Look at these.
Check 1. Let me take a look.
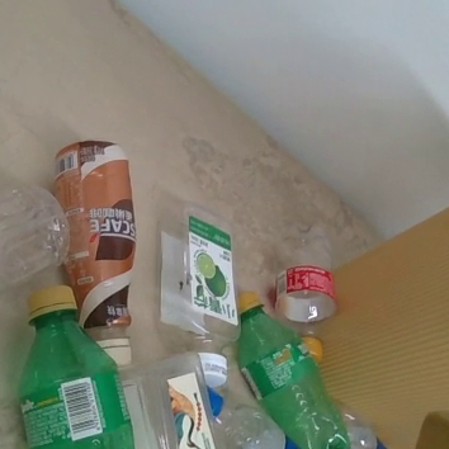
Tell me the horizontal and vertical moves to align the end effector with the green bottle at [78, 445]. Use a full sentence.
Centering the claw on the green bottle at [78, 445] means moving it 4.6 centimetres to the left and 13.4 centimetres down.
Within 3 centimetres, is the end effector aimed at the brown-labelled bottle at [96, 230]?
nope
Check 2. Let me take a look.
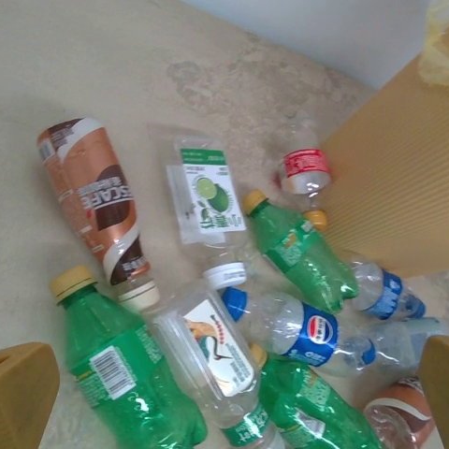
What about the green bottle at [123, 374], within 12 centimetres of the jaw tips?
nope
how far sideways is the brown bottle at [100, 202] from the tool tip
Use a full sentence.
The lateral offset of the brown bottle at [100, 202] from the gripper fingertips is 10.5 centimetres to the left.
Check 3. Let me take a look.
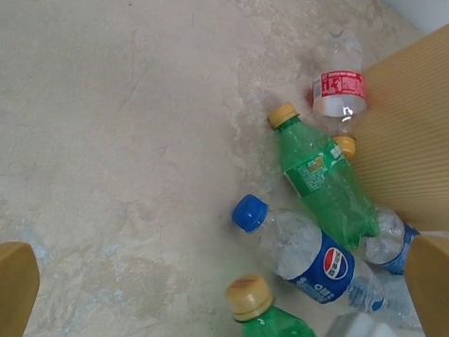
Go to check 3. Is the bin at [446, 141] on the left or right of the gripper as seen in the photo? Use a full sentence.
Relative to the end effector, the bin at [446, 141] falls on the right.
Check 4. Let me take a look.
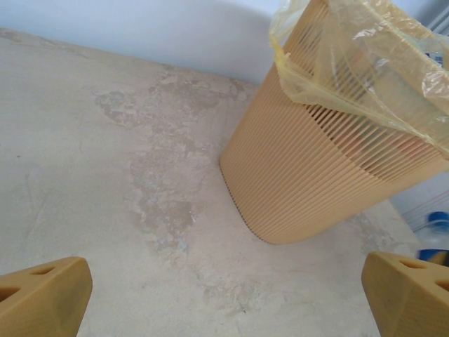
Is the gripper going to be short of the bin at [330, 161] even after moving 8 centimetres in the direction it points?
yep
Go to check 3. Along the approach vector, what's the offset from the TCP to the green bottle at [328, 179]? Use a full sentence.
Ignoring sideways offset, the green bottle at [328, 179] is ahead of the fingertips along the approach axis by 23.6 centimetres.
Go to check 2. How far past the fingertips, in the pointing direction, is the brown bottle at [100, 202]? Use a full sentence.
In the gripper's forward direction, the gap from the tips to the brown bottle at [100, 202] measures 19.3 centimetres.
